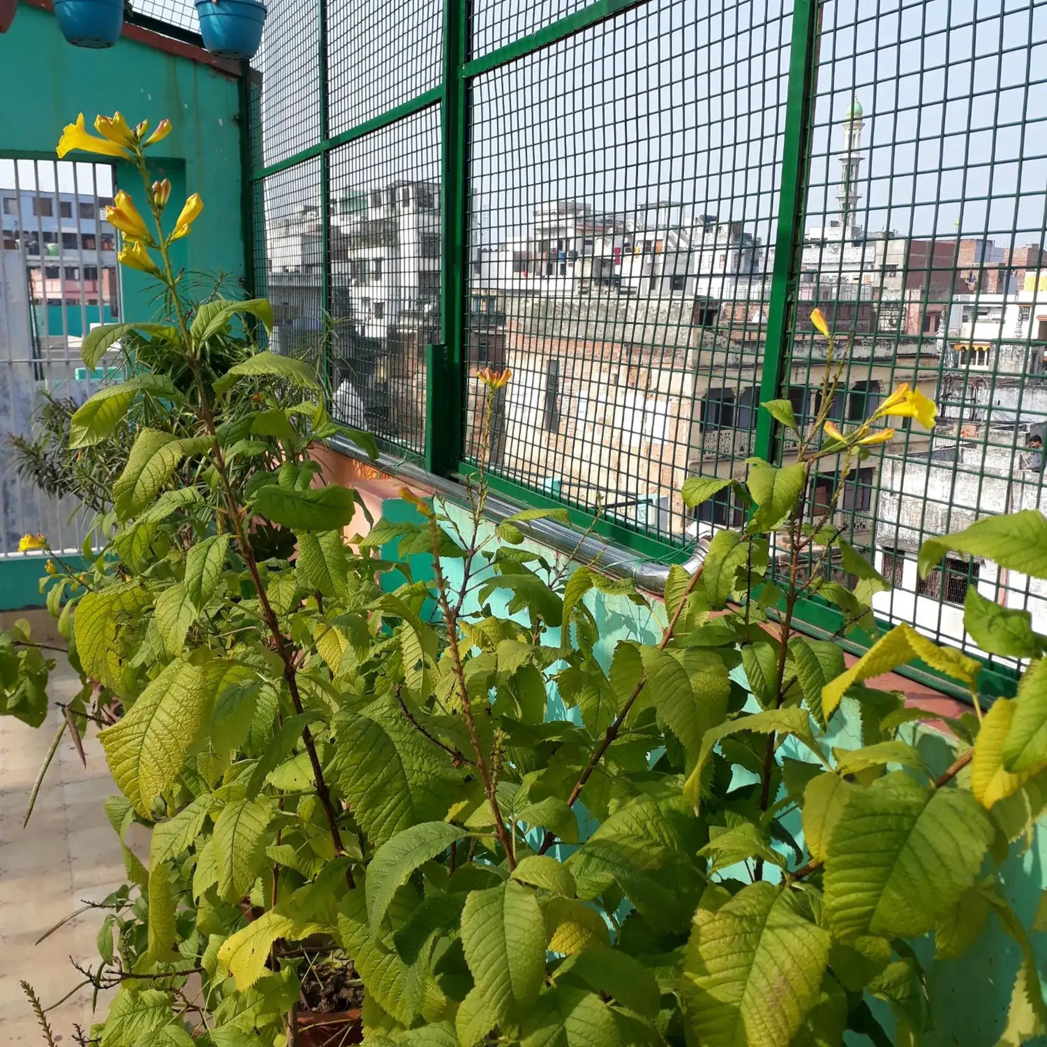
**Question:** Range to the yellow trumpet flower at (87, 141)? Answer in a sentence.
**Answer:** I'd estimate 1.076 metres.

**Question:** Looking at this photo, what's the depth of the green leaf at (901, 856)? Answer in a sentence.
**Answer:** It's roughly 0.832 metres from the lens.

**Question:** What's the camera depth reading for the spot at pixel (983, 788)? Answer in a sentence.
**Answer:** The depth is 0.828 metres.

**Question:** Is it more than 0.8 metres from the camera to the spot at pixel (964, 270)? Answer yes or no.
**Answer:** yes

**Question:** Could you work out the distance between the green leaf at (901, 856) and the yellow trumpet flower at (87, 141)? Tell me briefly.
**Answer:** Roughly 0.714 metres in a straight line.

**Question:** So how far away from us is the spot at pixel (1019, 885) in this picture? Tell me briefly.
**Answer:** Approximately 1.108 metres.

